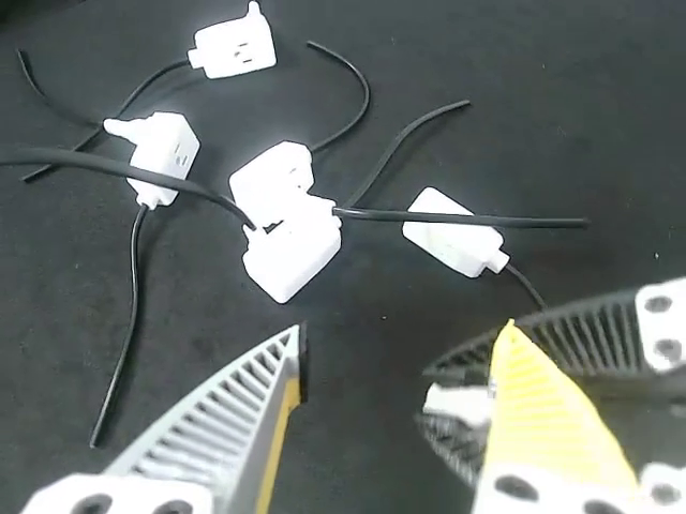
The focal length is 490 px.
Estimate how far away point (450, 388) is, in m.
0.152
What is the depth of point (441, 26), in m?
0.353
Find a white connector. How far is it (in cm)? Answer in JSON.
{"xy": [237, 47], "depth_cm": 32.1}
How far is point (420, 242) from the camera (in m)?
0.268
